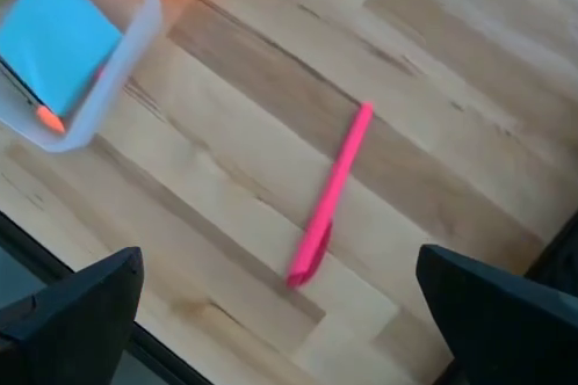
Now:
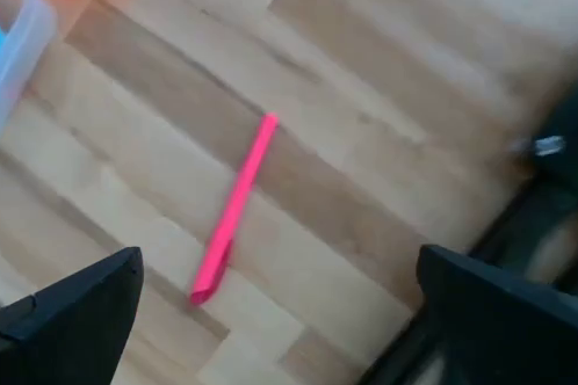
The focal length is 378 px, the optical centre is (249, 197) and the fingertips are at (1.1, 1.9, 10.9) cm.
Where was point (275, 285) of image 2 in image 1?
[370, 268]
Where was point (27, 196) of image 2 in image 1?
[125, 183]
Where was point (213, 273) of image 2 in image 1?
[311, 257]
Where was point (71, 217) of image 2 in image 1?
[168, 202]
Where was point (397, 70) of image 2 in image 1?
[487, 61]
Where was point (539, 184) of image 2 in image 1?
out of view
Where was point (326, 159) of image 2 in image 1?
[419, 146]
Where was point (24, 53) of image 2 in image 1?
[133, 49]
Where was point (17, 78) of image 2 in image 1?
[124, 71]
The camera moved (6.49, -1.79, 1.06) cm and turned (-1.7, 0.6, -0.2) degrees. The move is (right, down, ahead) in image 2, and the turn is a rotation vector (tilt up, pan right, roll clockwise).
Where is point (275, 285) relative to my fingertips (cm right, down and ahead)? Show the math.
In image 1: (370, 268)
Lens distortion: small
With the camera's turn undone = (370, 268) rotated by (1.7, -0.6, 0.2) degrees = (365, 257)
Parallax in x = 365 - 275 = 90 px
Pixels from centre = 365 - 249 = 116 px
Depth = (focal length * move right - pixels from centre * move ahead) / parallax = (378 * 6.49 - 116 * 1.06) / 90 = (2453.22 - 122.96) / 90 = 2330.26 / 90 = 25.9 cm
Right of the camera = (x - centre x) * depth / focal length = (275 - 249) * 25.9 / 378 = 1.8 cm
Down from the camera = (y - centre y) * depth / focal length = (285 - 197) * 25.9 / 378 = 6.0 cm
From the fingertips = (right, down, depth) - fingertips = (1.8, 6.0, 25.9) - (1.1, 1.9, 10.9) = (0.7, 4.1, 15.0) cm
Between the fingers? no
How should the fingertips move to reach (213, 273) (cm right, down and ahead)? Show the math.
In image 1: (311, 257)
Lens distortion: small
With the camera's turn undone = (311, 257) rotated by (1.7, -0.6, 0.2) degrees = (306, 246)
Parallax in x = 306 - 213 = 93 px
Pixels from centre = 306 - 249 = 57 px
Depth = (focal length * move right - pixels from centre * move ahead) / parallax = (378 * 6.49 - 57 * 1.06) / 93 = (2453.22 - 60.42) / 93 = 2392.8 / 93 = 25.7 cm
Right of the camera = (x - centre x) * depth / focal length = (213 - 249) * 25.7 / 378 = -2.4 cm
Down from the camera = (y - centre y) * depth / focal length = (273 - 197) * 25.7 / 378 = 5.2 cm
From the fingertips = (right, down, depth) - fingertips = (-2.4, 5.2, 25.7) - (1.1, 1.9, 10.9) = (-3.5, 3.3, 14.8) cm
Between the fingers? no
